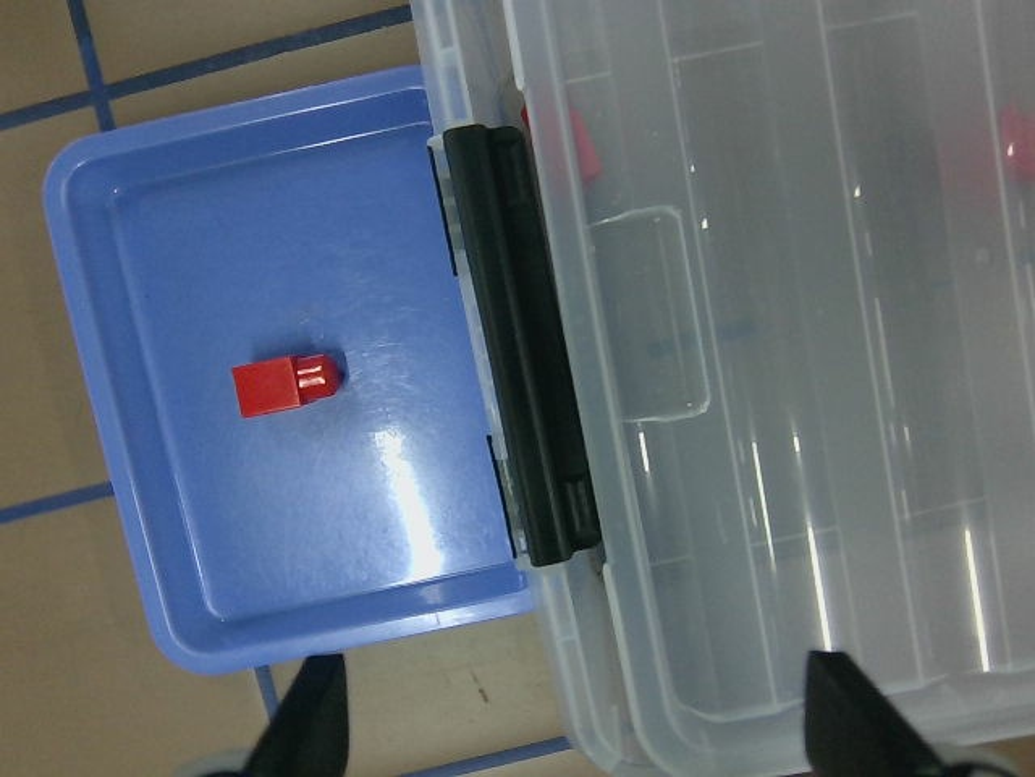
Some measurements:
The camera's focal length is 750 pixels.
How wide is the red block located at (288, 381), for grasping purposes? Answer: 3.1cm
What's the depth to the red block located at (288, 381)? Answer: 44.3cm
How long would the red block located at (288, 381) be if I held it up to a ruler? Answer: 6.1cm
